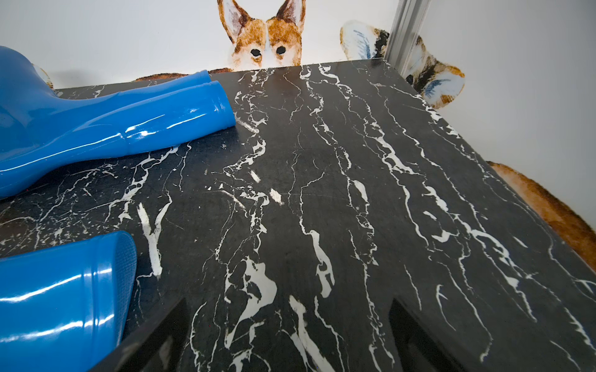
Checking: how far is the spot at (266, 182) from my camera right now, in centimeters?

Approximately 22 centimeters.

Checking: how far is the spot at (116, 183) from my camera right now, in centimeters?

About 22 centimeters from the camera.

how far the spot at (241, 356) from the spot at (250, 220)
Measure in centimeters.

Roughly 10 centimeters.

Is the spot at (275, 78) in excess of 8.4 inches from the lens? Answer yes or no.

Yes.

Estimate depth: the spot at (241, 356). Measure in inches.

It's 5 inches away.

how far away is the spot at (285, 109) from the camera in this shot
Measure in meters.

The spot at (285, 109) sits about 0.30 meters away.

